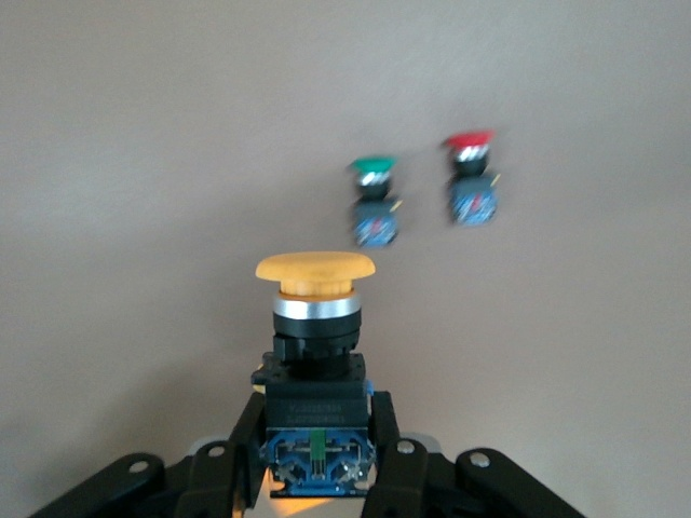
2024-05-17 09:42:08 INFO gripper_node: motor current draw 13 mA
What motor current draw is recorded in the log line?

13 mA

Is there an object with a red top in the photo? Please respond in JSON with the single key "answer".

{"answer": "yes"}

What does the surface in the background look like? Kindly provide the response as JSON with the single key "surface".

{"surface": "plain, smooth and greyish"}

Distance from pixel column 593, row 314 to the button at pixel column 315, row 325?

The segment joining the button at pixel column 315, row 325 and pixel column 593, row 314 has a length of 39.6 cm.

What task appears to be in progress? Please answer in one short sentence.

The gripper appears to be grasping or handling a push button with a yellow cap.

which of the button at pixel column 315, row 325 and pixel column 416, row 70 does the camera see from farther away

Ranking the button at pixel column 315, row 325 and pixel column 416, row 70 by depth, the farther comes out as pixel column 416, row 70.

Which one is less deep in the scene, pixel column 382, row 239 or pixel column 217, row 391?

For pixel column 382, row 239 versus pixel column 217, row 391, closer to the camera is pixel column 382, row 239.

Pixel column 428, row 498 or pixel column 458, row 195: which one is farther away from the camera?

As for pixel column 428, row 498 and pixel column 458, row 195, the farther away is pixel column 458, row 195.

